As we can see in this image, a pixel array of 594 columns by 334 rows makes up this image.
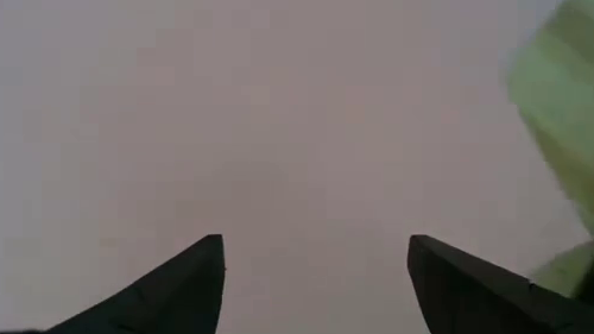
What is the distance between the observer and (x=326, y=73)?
157 mm

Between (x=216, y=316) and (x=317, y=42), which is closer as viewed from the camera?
(x=216, y=316)

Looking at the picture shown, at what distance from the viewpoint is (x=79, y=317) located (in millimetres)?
58

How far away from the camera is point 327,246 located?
0.160 meters

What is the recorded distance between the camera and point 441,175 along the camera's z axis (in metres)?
0.163

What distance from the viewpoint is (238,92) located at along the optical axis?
0.507 feet

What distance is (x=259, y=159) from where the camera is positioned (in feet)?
0.512

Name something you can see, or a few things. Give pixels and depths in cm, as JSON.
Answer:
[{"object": "overlapping pink sheets", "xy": [264, 102], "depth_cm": 15.6}]

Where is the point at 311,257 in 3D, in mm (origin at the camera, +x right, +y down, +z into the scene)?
(6, 38, 160)

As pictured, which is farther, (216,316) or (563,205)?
(563,205)

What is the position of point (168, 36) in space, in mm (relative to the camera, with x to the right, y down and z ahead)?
(-50, -51, 151)

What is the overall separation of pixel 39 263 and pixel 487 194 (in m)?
0.187

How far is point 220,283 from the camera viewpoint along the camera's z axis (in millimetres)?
94

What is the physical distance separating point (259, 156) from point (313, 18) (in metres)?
0.059

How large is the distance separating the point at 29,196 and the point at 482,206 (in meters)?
0.186

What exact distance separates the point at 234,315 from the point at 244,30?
0.380 feet

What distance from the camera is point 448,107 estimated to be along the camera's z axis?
0.163 metres
